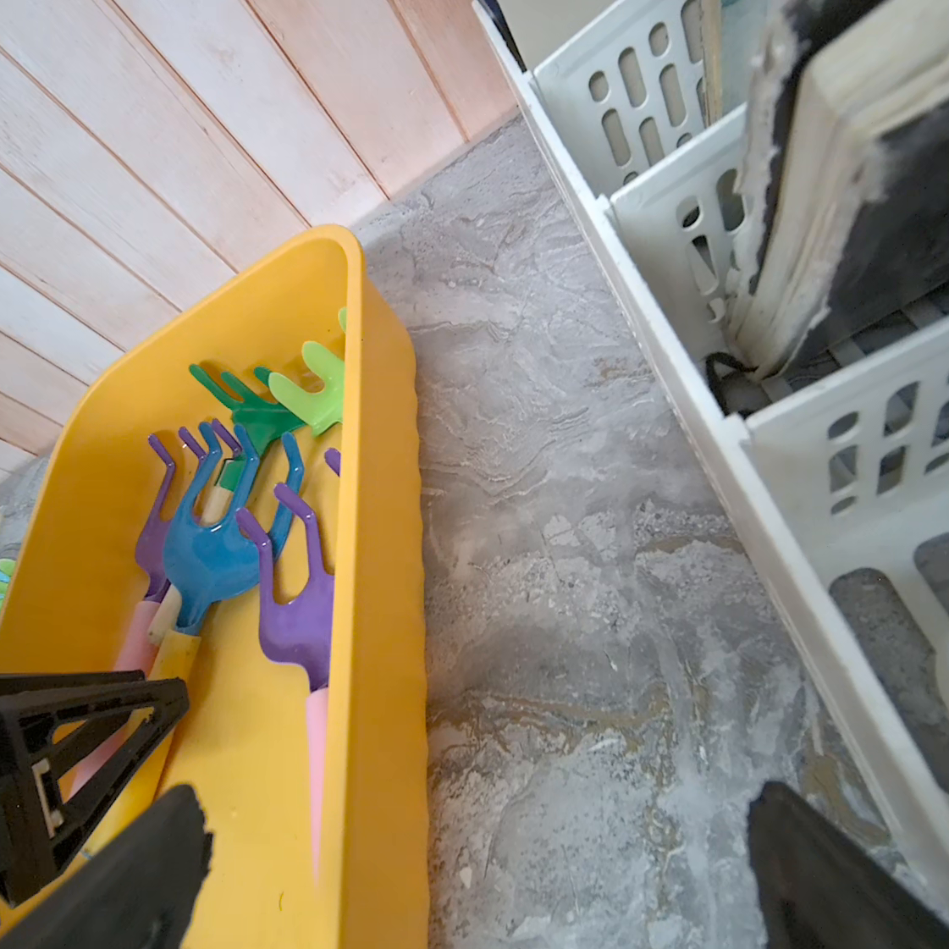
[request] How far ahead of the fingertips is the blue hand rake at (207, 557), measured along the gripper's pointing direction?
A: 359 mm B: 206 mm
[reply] B
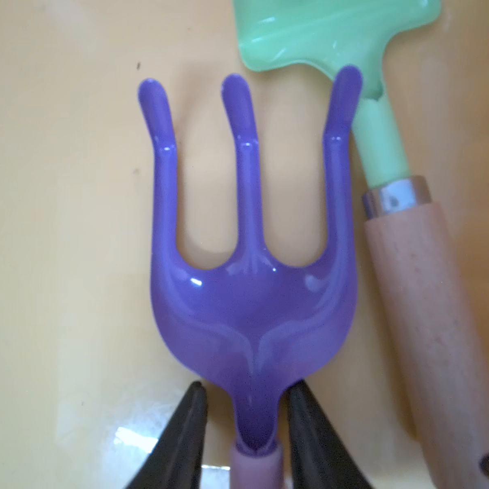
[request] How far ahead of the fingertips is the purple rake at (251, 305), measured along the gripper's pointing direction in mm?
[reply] 12 mm
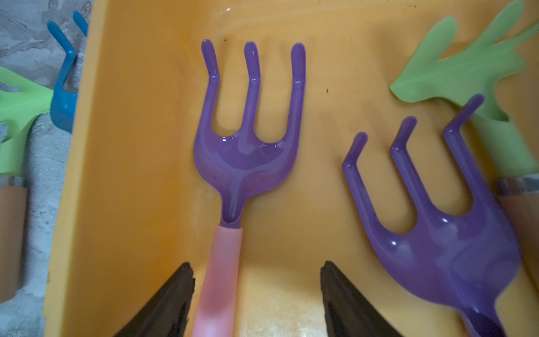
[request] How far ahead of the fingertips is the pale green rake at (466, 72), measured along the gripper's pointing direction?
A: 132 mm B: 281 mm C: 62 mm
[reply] C
